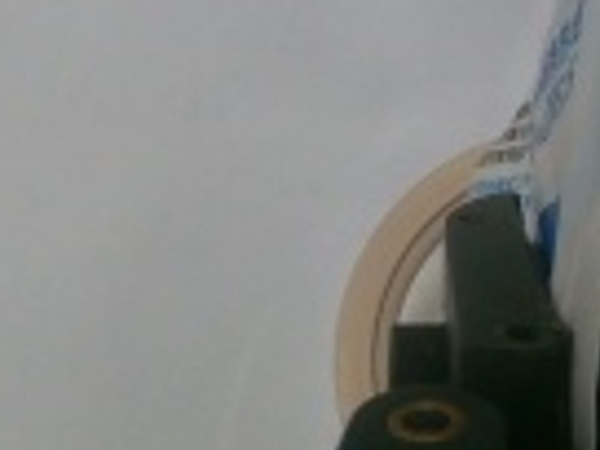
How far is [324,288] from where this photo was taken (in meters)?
0.256

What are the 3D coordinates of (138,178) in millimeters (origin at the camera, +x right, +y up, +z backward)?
(-42, 12, -270)

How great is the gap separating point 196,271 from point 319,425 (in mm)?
53

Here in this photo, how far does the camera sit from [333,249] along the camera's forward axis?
257mm

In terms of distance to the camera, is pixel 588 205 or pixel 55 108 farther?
pixel 55 108

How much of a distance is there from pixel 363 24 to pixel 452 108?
3.4cm

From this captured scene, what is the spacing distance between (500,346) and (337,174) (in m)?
0.179

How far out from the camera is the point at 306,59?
0.884 feet

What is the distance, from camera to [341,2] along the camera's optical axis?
271 millimetres

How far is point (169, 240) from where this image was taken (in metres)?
0.265

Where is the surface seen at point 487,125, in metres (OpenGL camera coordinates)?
(0.052, 0.027, -0.258)

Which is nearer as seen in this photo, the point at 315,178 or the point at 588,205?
the point at 588,205

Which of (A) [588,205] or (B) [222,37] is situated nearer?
(A) [588,205]

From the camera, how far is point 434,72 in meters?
0.263

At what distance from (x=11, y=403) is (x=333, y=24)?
5.23 inches

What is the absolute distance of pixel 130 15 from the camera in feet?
0.919

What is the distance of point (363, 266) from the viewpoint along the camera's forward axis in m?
0.164
